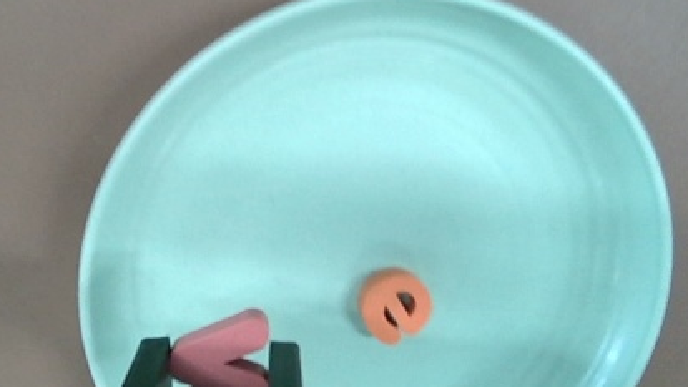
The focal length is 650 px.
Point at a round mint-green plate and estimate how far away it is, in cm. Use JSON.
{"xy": [414, 127], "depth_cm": 22.1}
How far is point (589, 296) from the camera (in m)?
0.23
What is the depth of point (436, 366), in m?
0.24
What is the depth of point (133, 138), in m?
0.19
